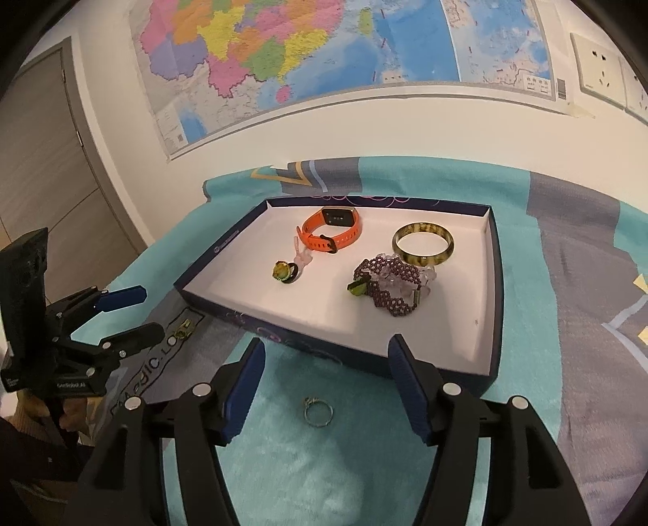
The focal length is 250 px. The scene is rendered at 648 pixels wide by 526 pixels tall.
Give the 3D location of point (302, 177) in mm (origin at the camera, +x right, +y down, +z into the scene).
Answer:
(-41, -183, 416)

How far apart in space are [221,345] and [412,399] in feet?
0.580

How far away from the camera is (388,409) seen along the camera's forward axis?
0.133m

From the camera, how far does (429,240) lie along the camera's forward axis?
0.235 metres

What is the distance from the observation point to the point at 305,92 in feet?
1.027

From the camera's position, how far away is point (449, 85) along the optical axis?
21.4cm

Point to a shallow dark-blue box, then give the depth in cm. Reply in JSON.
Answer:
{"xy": [491, 259], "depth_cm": 17.8}

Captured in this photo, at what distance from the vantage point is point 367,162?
34.2 centimetres

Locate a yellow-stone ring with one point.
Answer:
[285, 273]

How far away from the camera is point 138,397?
0.061 m

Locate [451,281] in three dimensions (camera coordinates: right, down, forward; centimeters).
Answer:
(10.6, 0.1, 19.1)

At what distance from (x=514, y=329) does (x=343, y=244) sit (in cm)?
18.1

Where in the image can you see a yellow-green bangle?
(423, 244)

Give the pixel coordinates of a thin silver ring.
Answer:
(318, 411)

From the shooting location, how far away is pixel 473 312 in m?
0.164

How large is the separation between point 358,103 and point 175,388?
1.366 ft

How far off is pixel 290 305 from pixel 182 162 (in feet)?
2.142

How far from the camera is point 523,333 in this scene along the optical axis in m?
0.137

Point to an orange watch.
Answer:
(333, 230)

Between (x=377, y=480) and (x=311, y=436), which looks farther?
(x=311, y=436)

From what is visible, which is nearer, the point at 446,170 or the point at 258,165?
the point at 446,170

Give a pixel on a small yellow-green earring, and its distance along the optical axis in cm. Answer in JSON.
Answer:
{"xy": [182, 330], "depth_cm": 23.0}

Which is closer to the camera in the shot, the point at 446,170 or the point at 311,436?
the point at 311,436
